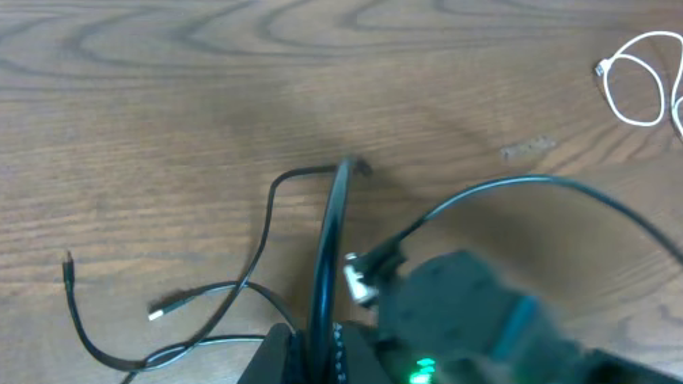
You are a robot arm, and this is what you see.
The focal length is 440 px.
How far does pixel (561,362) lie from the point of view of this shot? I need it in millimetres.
214
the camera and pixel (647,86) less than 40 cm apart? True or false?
False.
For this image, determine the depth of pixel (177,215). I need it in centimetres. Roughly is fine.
43
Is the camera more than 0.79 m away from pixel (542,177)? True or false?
False.
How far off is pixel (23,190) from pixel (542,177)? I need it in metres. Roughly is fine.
0.57
